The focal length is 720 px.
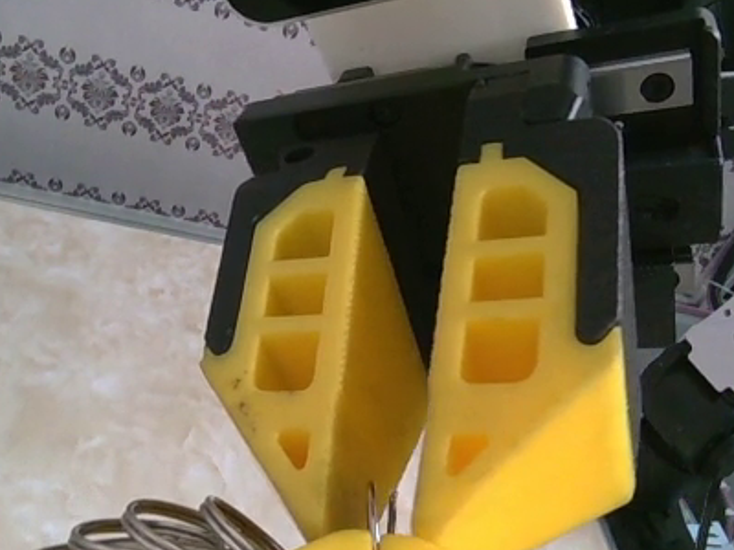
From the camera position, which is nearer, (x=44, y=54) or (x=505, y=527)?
(x=505, y=527)

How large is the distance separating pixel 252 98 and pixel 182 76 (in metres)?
0.065

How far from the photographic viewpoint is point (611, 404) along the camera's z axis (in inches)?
3.78

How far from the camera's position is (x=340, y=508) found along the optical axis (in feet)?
0.336

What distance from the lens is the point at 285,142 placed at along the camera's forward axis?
0.149 meters

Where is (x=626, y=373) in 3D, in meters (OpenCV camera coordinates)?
(0.036, 0.014, 0.100)

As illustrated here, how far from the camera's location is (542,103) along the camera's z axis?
12.2 cm

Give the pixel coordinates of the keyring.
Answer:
(191, 532)

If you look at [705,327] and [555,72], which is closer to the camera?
[555,72]

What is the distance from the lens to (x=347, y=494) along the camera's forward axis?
106 millimetres

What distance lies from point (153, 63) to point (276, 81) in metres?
0.110

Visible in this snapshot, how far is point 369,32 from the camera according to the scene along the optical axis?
0.487 feet

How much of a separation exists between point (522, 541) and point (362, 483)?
0.026 m

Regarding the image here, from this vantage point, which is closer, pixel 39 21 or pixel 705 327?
pixel 705 327

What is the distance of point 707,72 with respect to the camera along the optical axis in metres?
0.134

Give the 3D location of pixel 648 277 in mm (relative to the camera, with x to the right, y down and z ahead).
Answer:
(59, 1, 152)

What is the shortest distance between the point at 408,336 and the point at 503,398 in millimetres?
48

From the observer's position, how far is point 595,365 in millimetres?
94
